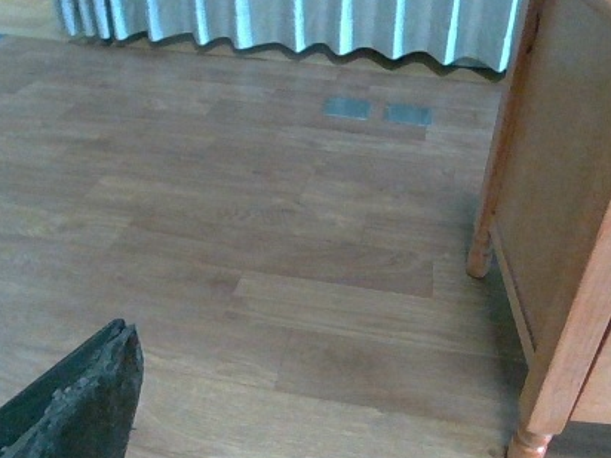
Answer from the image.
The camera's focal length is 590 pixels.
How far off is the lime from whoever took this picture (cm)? not in the image
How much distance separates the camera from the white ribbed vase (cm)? can't see any white ribbed vase
